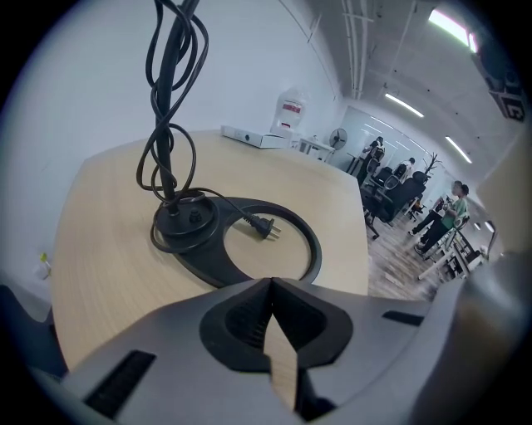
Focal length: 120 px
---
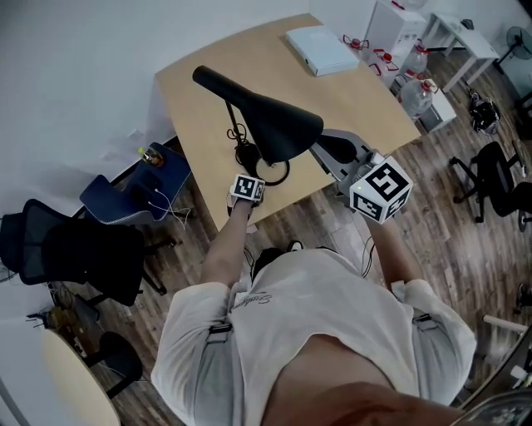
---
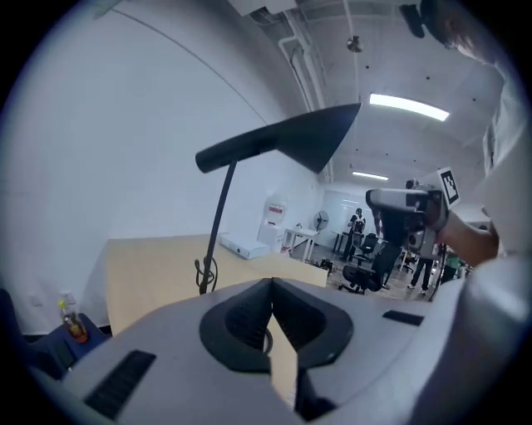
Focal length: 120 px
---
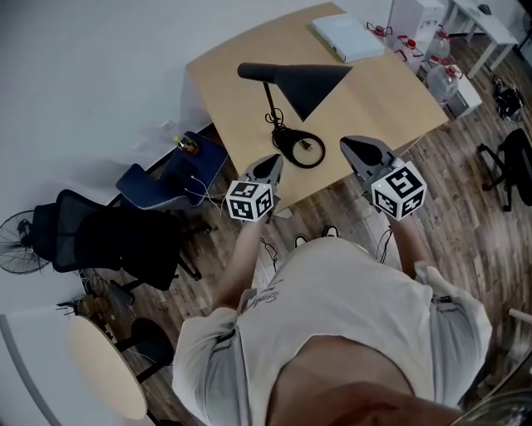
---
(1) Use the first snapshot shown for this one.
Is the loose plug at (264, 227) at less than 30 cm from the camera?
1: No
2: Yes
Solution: 2
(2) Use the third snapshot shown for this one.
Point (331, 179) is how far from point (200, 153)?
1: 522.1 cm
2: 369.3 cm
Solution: 1
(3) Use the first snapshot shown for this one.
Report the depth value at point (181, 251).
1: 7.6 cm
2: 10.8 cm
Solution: 2
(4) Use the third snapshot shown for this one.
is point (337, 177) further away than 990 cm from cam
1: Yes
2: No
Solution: 2
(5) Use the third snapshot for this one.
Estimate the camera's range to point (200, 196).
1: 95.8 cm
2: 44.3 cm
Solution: 1
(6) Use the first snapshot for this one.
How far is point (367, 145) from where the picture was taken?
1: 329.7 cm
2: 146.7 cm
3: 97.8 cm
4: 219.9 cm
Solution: 1
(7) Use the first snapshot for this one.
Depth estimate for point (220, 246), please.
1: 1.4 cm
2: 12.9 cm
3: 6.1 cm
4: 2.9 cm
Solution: 2
